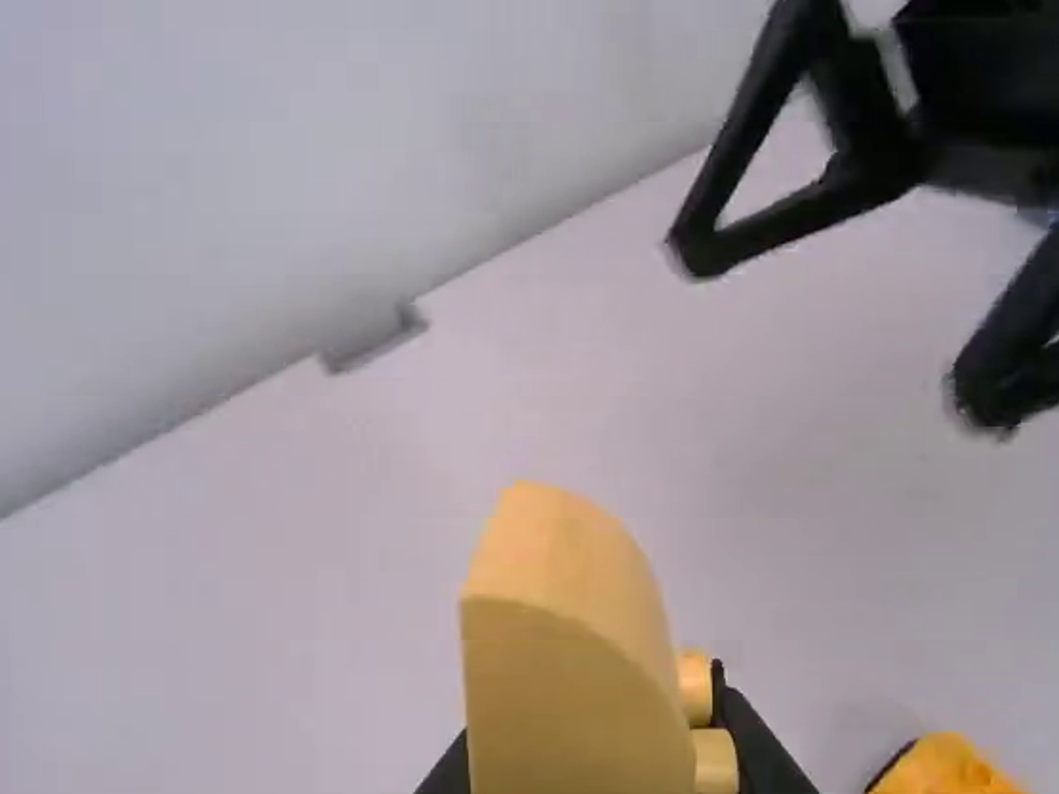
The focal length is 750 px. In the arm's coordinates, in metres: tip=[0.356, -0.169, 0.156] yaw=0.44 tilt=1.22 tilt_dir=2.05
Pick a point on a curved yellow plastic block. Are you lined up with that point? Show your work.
Curved yellow plastic block: at (579, 737)
Where the gripper would land if lowered straight down: (610, 734)
Offset right in the image: about 0.001 m
Offset up in the image: about -0.015 m
Image right, in the arm's axes = (cos(yaw), sin(yaw)) = (cos(0.44), sin(0.44)) = (0.905, 0.426)
Image up, in the arm's axes = (-sin(yaw), cos(yaw)) = (-0.426, 0.905)
Move = offset right * image right + offset up * image up = 0.001 * (0.905, 0.426) + (-0.015) * (-0.426, 0.905) = (0.007, -0.013) m
Goal = tip + move = (0.356, -0.169) + (0.007, -0.013) = (0.363, -0.182) m
Distance to move = sqrt(0.007^2 + (-0.013)^2) = 0.015 m
Lined up (within 0.02 m)? 0.015 < 0.02, so yes
